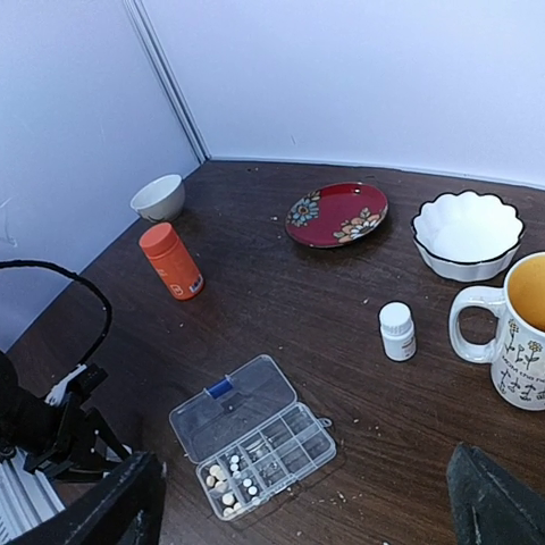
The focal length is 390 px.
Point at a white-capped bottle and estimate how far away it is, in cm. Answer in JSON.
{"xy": [396, 320], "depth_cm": 34.5}
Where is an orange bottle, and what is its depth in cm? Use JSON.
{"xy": [166, 252], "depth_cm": 49.3}
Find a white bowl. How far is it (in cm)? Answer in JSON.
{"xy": [469, 233], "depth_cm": 46.1}
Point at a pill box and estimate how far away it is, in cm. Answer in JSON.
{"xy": [250, 417], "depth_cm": 37.3}
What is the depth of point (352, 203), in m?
0.590
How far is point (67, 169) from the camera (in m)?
0.703
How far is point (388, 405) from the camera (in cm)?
34.6
